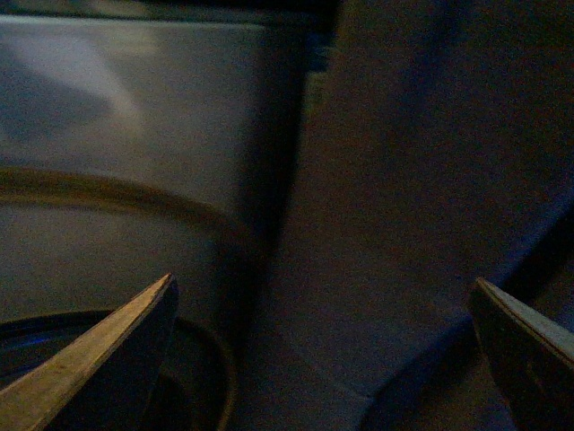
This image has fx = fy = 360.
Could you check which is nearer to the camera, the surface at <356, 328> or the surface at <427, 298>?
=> surface at <427, 298>
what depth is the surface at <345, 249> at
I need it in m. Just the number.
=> 0.185
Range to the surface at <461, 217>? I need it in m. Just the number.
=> 0.146
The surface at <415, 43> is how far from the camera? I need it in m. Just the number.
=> 0.123
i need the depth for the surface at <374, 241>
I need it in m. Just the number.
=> 0.174
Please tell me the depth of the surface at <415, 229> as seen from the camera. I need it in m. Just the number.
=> 0.160
